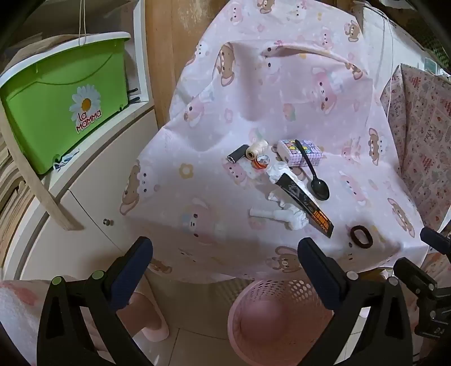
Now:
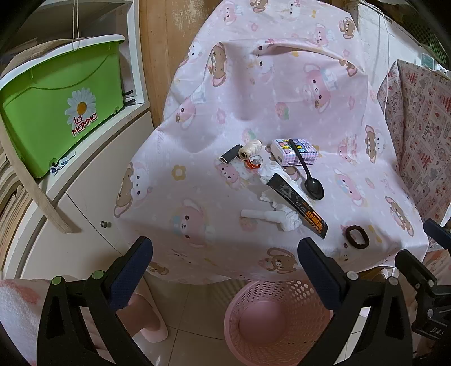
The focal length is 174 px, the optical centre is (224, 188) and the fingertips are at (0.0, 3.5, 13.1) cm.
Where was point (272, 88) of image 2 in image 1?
[279, 89]
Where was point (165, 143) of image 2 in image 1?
[172, 141]
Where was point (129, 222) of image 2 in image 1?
[136, 220]
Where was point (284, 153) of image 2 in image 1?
[291, 154]
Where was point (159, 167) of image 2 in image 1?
[166, 165]
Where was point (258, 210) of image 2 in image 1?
[266, 209]
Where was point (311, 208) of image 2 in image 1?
[317, 207]
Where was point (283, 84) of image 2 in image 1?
[290, 85]
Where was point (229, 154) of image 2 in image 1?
[236, 154]
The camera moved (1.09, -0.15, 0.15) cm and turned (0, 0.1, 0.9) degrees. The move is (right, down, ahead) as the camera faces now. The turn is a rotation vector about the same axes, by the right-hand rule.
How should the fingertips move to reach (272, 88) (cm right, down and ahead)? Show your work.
In image 1: (279, 89)
Lens distortion: too large to triangulate
Estimated depth ~ 25.8 cm
Right of the camera ~ 8.3 cm
Down from the camera ~ -17.4 cm
From the fingertips = (right, down, depth) - fingertips = (8.3, -17.4, 25.8) - (0.0, 3.5, 13.1) = (8.3, -20.9, 12.7) cm
Between the fingers? no
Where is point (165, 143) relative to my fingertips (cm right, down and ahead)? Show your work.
In image 1: (172, 141)
Lens distortion: small
Corrected for the turn = (172, 141) rotated by (0, -0.1, -0.9) degrees = (171, 142)
Parallax in x = 171 - 165 = 6 px, too small to triangulate
Estimated depth ~ 28.2 cm
Right of the camera ~ -10.3 cm
Down from the camera ~ -7.7 cm
From the fingertips = (right, down, depth) - fingertips = (-10.3, -7.7, 28.2) - (0.0, 3.5, 13.1) = (-10.3, -11.2, 15.1) cm
Between the fingers? no
